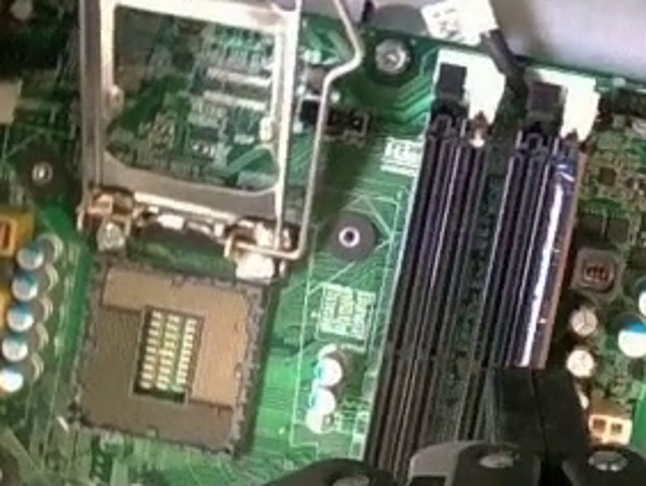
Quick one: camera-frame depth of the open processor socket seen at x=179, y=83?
8.6 inches

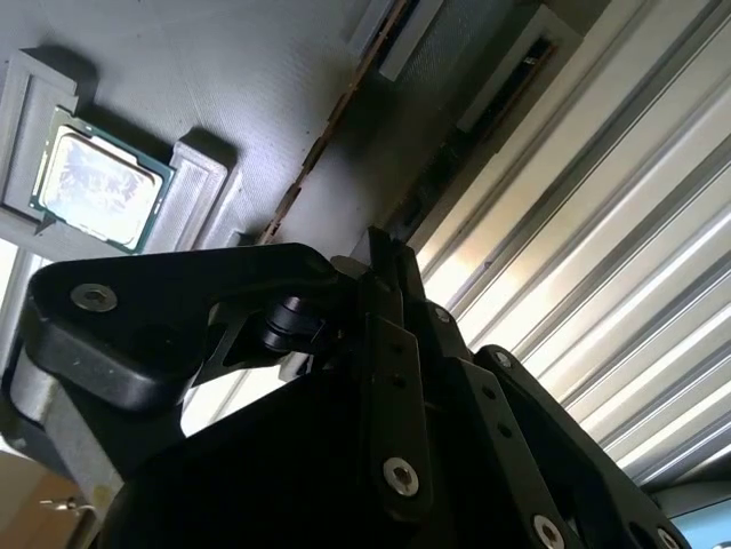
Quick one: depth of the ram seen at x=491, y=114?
5.0 inches

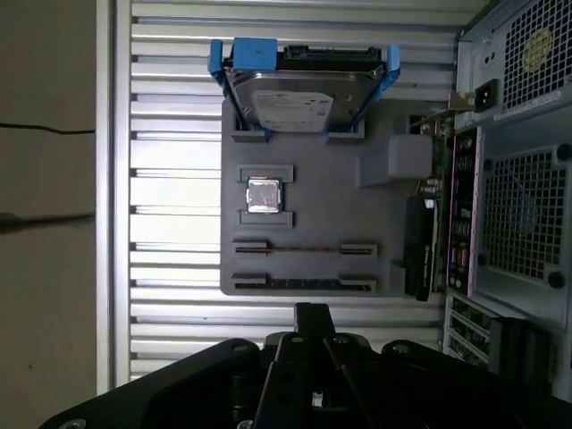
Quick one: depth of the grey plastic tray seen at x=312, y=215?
14.4 inches

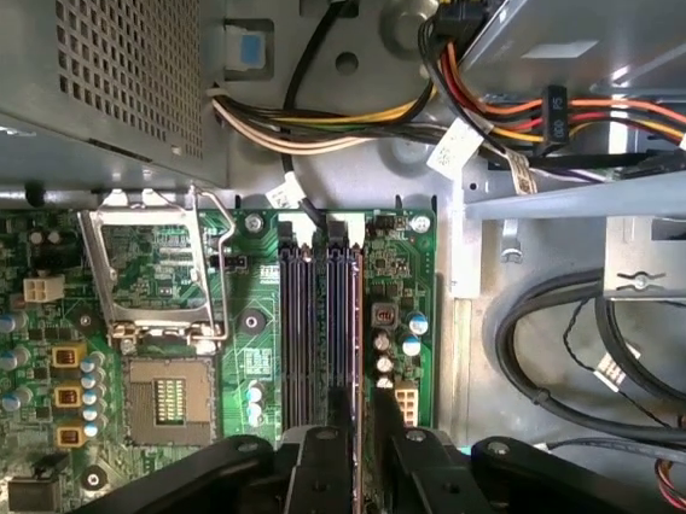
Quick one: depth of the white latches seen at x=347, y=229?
7.6 inches

